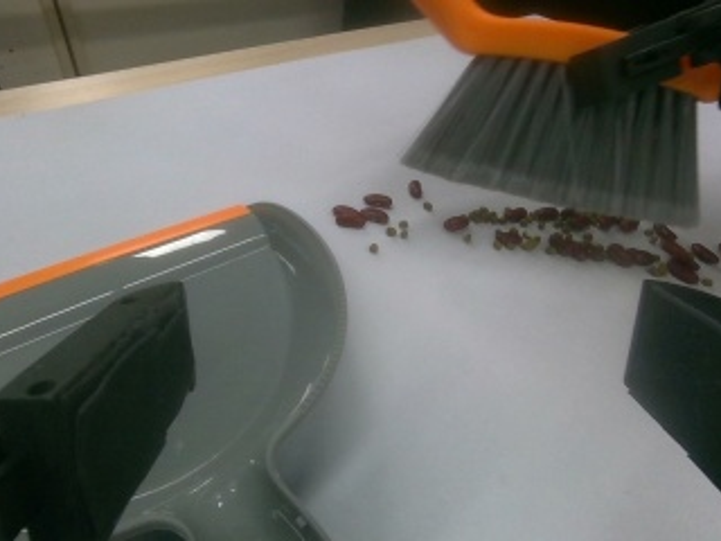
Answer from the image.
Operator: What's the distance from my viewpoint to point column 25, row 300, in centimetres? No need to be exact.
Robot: 20 centimetres from the camera.
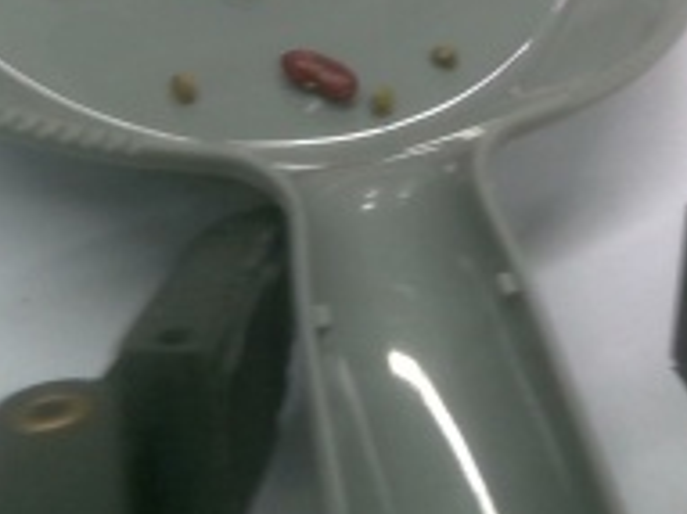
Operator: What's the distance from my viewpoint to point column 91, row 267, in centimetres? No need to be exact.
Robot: 13 centimetres from the camera.
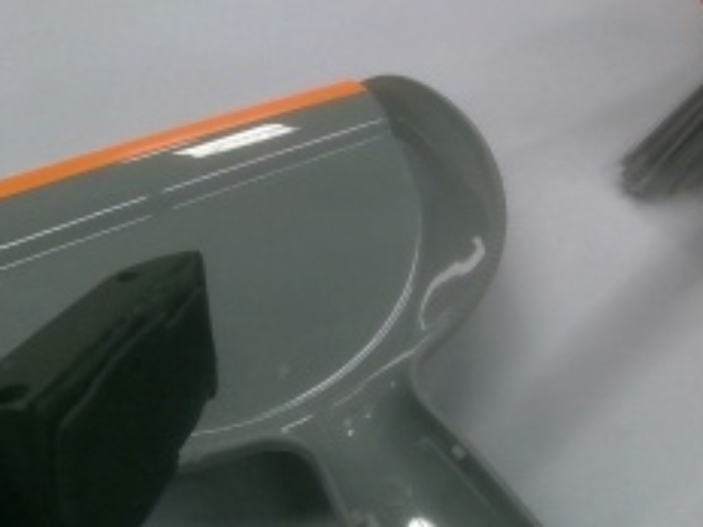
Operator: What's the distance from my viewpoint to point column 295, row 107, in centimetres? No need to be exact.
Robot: 26 centimetres from the camera.
